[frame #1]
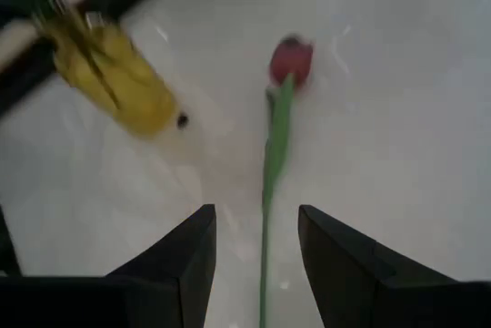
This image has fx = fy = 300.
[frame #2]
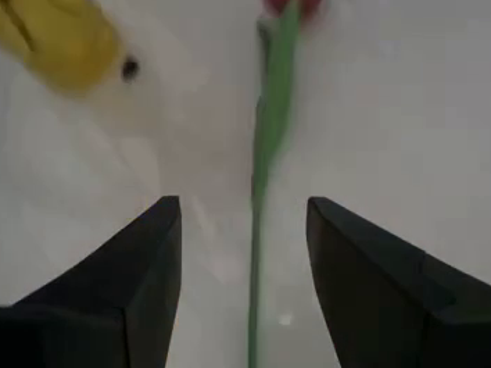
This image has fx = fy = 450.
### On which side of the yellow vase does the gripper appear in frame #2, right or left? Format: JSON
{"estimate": "right"}

